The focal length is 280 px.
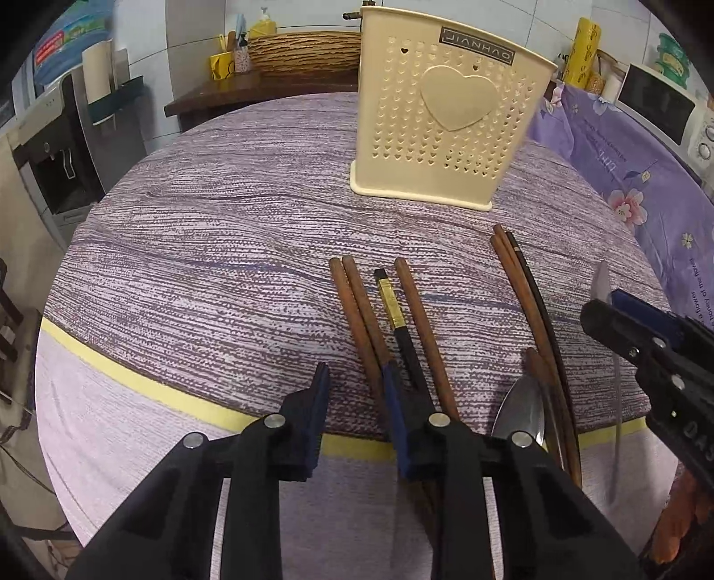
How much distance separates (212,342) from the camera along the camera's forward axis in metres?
0.134

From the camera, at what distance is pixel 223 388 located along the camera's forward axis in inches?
4.78

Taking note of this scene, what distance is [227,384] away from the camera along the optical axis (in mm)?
123

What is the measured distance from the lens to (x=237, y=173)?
223 millimetres

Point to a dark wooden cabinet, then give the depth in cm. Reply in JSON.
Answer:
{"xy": [250, 89], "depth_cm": 48.6}

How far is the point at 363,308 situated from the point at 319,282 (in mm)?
32

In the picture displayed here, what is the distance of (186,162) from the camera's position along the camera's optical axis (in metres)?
0.241

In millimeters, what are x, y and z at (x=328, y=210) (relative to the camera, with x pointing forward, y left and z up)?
(196, 22, 67)

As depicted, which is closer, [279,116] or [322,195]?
[322,195]

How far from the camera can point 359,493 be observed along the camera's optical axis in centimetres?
10.0

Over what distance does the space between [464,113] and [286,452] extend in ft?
0.710

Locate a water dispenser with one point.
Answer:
[58, 156]

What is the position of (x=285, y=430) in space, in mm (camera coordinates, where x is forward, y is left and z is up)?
(76, 22, -41)

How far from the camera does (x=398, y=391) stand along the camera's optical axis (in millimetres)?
98

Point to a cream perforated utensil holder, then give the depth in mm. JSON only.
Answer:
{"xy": [446, 116], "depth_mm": 154}

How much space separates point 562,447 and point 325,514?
13.1 centimetres

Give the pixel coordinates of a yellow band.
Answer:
(133,379)

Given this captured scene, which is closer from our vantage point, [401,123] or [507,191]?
[401,123]

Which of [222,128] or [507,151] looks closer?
[507,151]

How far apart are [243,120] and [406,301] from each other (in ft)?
1.213

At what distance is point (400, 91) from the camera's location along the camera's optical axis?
14.1 cm
